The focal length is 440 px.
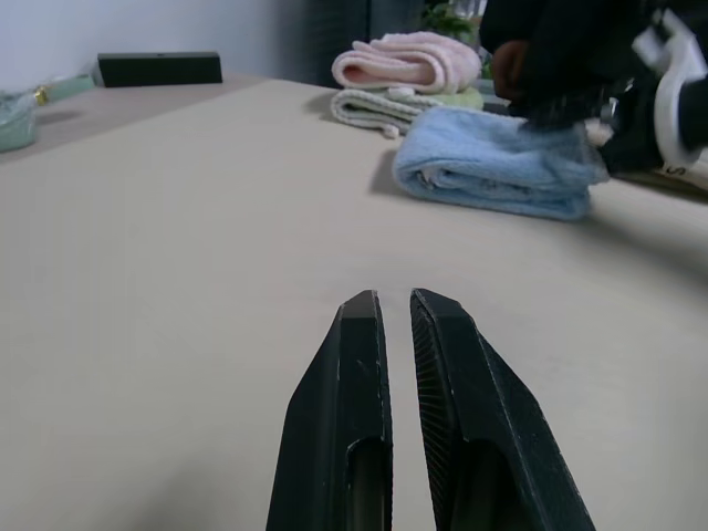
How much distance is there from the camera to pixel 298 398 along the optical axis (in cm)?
6.7

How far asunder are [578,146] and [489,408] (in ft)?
1.080

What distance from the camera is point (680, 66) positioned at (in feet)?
0.923

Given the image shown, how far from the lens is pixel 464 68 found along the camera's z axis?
52.6 centimetres

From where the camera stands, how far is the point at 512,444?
0.059 metres

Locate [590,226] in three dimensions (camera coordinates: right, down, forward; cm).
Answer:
(18.7, -3.3, 34.5)

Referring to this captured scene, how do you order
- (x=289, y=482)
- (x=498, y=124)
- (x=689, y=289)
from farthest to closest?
1. (x=498, y=124)
2. (x=689, y=289)
3. (x=289, y=482)

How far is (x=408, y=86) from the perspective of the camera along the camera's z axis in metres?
0.518

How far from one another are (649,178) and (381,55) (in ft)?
1.071

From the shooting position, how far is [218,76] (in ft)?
2.278

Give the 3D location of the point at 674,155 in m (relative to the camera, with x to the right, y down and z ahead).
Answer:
(0.207, -0.073, 0.280)

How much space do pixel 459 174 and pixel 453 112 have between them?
0.100m

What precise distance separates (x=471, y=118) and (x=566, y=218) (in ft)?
0.437

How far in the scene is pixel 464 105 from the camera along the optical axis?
0.528 metres

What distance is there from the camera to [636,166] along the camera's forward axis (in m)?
0.304

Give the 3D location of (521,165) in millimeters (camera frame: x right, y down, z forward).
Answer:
(129, -80, 337)

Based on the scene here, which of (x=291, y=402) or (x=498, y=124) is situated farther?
(x=498, y=124)

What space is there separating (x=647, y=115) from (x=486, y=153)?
0.359 feet

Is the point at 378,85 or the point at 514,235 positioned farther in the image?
the point at 378,85

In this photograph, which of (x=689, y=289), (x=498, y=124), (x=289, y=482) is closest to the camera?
(x=289, y=482)

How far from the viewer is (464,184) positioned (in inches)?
13.77

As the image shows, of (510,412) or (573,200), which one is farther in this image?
(573,200)

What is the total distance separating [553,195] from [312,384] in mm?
324
